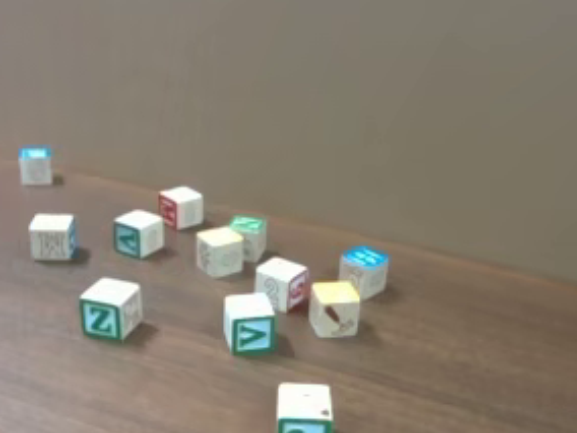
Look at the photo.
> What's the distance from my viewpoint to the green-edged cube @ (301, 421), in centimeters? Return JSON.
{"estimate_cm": 34.8}
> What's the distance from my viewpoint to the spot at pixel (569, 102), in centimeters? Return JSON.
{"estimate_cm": 54.0}
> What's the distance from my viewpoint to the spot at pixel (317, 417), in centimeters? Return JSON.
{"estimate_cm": 34.8}
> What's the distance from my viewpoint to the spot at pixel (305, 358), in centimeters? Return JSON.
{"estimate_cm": 45.1}
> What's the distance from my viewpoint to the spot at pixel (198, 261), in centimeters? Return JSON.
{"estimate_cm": 57.1}
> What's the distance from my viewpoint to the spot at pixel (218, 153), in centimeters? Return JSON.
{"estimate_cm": 69.2}
